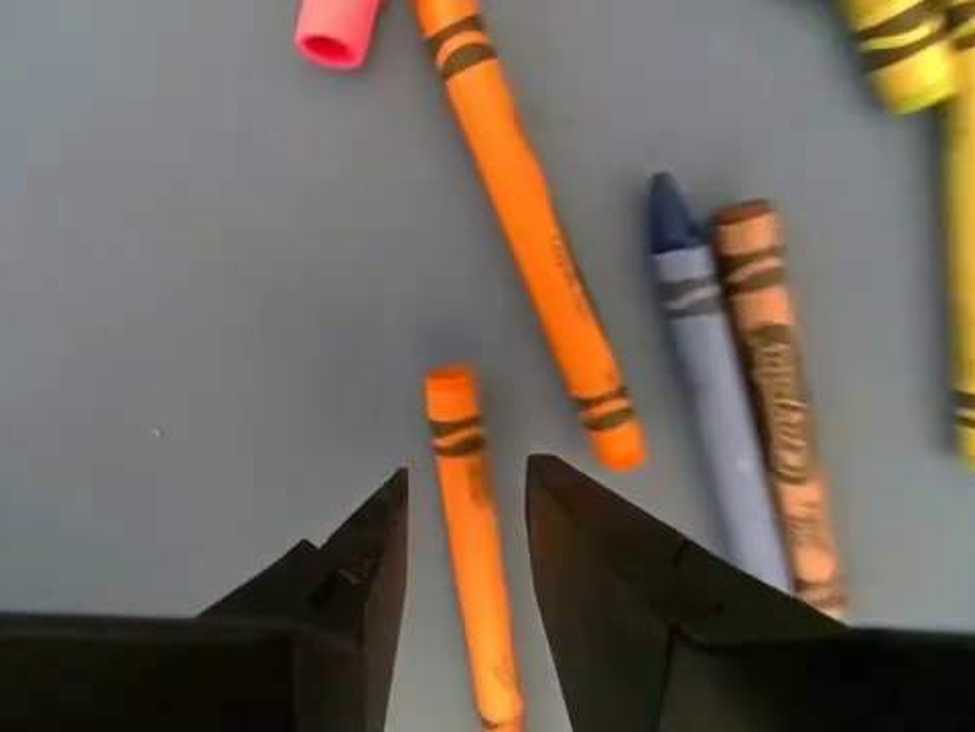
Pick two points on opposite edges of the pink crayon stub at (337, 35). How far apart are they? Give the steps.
Real size ~ 1.1 cm
Edge pixels: (295, 35), (370, 35)
Size in the image = 370 - 295 = 75 px
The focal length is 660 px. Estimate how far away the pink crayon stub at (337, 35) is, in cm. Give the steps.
Distance = focal length * real size / size in the image = 660 * 1.1 / 75 = 9.7 cm
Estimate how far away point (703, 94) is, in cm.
10.2
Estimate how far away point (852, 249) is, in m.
0.11
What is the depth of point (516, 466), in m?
0.12
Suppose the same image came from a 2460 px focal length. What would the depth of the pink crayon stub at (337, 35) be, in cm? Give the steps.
Distance = focal length * real size / size in the image = 2460 * 1.1 / 75 = 36.1 cm
